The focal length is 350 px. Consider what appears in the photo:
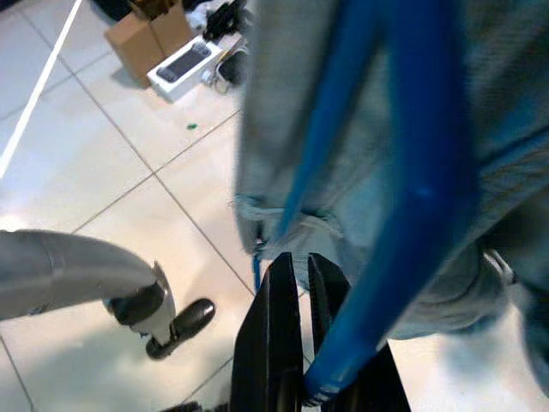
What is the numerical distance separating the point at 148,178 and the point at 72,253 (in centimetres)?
69.5

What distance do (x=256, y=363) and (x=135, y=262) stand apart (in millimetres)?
513

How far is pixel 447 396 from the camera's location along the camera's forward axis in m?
0.770

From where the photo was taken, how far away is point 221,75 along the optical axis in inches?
44.98

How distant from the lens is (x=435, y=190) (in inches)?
2.05

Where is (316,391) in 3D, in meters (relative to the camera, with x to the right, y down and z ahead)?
(0.008, 0.037, 0.067)

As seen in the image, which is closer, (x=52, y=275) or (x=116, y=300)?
(x=52, y=275)

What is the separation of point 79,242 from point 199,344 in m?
0.540

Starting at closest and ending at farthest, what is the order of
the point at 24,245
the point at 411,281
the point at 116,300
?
1. the point at 411,281
2. the point at 24,245
3. the point at 116,300

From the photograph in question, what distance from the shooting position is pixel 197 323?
86.8 centimetres

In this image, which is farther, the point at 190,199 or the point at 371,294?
the point at 190,199

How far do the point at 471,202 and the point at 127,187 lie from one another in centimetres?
113.8

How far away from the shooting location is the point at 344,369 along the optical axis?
0.206 ft

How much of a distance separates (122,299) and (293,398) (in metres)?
0.551

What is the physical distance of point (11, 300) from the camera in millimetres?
351

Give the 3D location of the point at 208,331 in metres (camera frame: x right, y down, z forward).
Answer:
(-0.169, 0.333, 0.888)

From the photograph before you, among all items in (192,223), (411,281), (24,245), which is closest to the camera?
(411,281)

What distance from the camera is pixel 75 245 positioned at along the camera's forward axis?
1.423 feet

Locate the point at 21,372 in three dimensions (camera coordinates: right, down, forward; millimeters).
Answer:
(-646, 437, 888)

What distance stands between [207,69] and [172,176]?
405mm

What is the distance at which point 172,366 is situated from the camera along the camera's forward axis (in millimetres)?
861

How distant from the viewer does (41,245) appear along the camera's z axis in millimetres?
386
